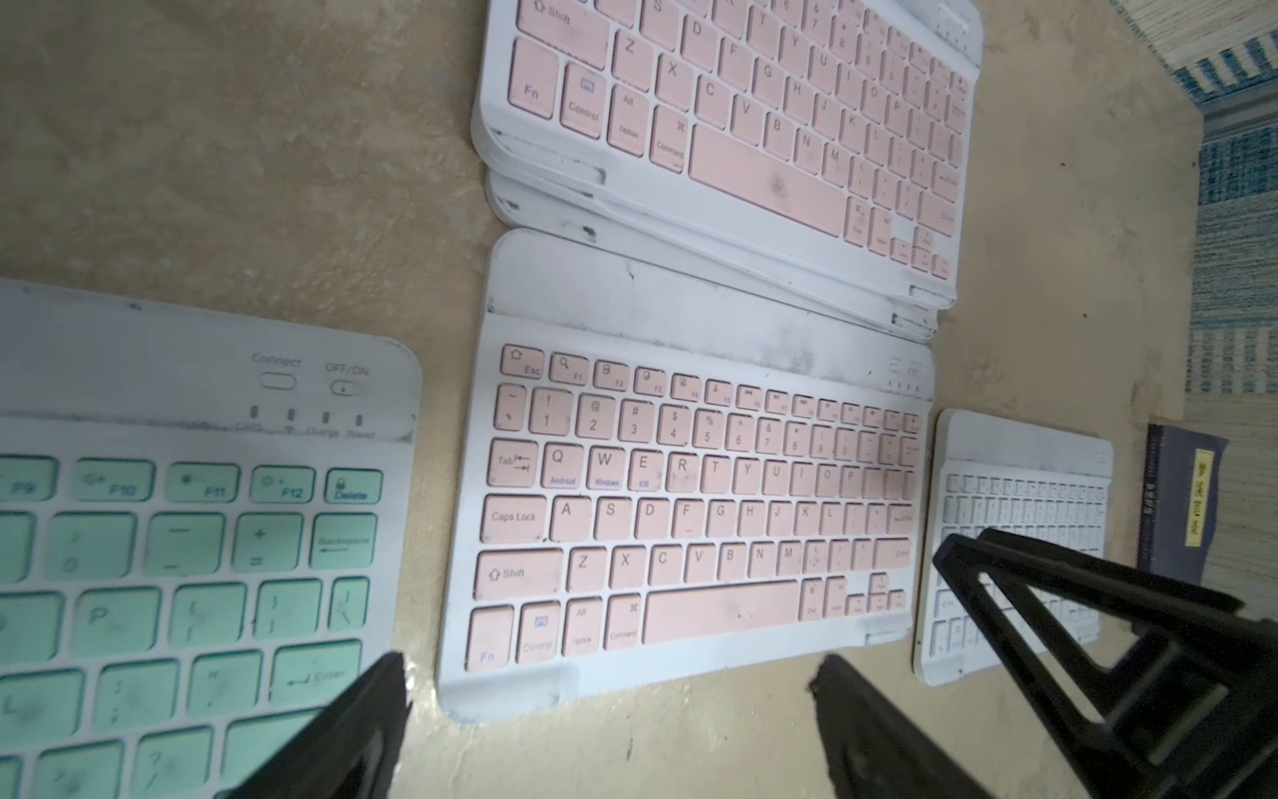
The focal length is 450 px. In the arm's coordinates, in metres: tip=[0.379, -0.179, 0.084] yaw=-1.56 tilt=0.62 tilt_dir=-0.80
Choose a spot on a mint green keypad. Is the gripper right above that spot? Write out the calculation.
Mint green keypad: at (343, 536)
Where the gripper would land: (538, 541)
Gap right in the picture ~ -0.055 m
Gap up in the picture ~ 0.011 m
Picture right, in the arm's axes = (cos(yaw), sin(yaw)) = (cos(-1.56), sin(-1.56)) = (0.011, -1.000)
Picture up, in the arm's axes = (-sin(yaw), cos(yaw)) = (1.000, 0.011)
Move = gap right * picture right + gap up * picture up = -0.055 * (0.011, -1.000) + 0.011 * (1.000, 0.011) = (0.010, 0.055) m
New position = tip + move = (0.379, -0.179) + (0.010, 0.055) = (0.389, -0.124) m
Distance to move = sqrt(0.010**2 + 0.055**2) = 0.056 m
Lined up (within 0.02 m)? 0.056 >= 0.02, so no
